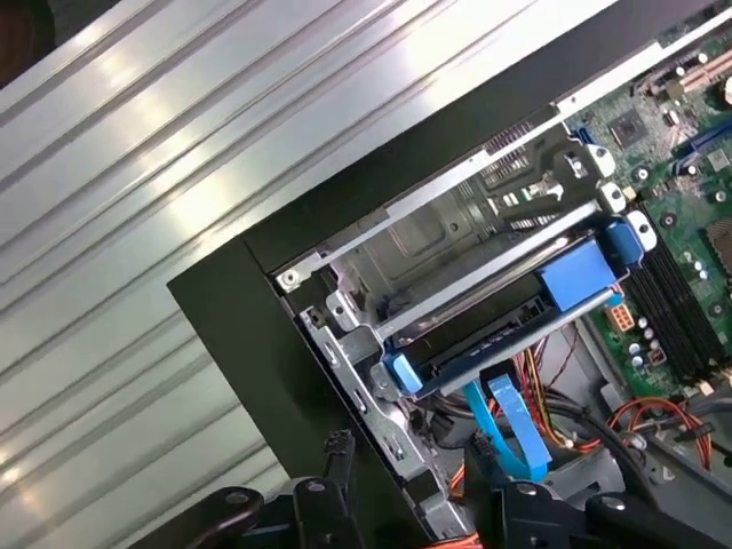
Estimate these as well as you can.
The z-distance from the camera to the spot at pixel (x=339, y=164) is 34.1 cm.
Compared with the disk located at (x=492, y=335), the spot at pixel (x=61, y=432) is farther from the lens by 16.3 cm.
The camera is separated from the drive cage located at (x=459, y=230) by 34.1 cm.
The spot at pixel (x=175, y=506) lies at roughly 36.1 cm from the camera.
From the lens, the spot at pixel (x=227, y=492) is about 10.2 cm away.
